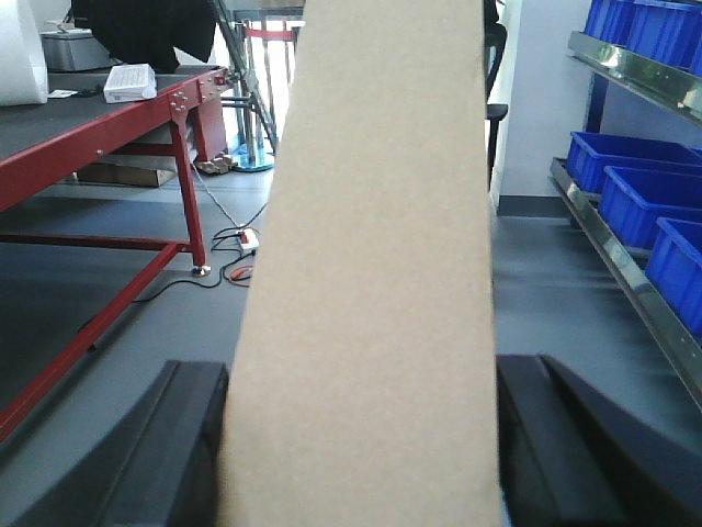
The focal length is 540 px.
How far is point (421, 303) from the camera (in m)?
0.096
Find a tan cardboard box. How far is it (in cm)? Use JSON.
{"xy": [373, 276], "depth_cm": 9.8}
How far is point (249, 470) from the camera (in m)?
0.086
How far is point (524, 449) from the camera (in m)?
0.083
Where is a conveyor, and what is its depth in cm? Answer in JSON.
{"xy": [66, 125], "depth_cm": 150.1}
